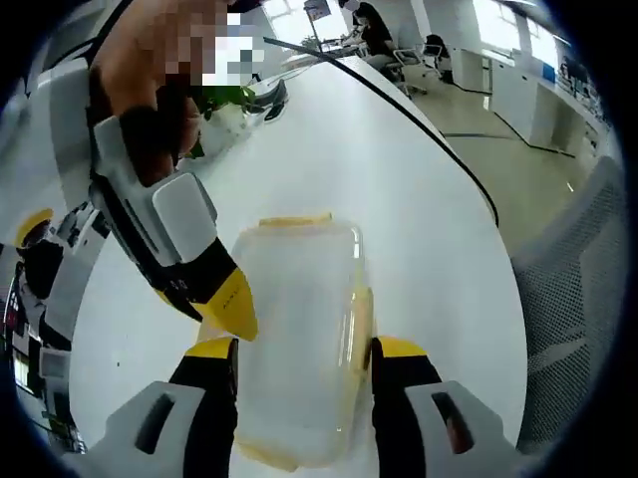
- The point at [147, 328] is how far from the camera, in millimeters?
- 247 millimeters.
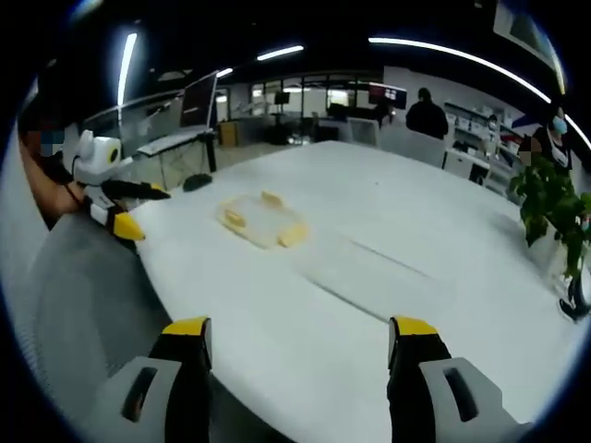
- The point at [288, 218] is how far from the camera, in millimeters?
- 379 millimeters.
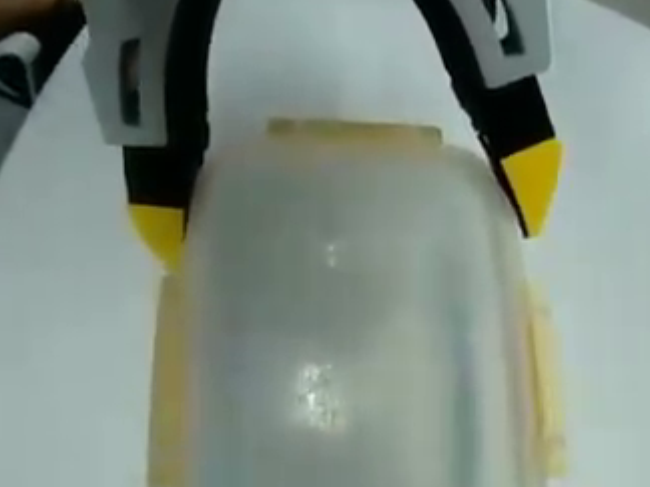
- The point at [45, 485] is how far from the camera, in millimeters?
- 147 millimeters.
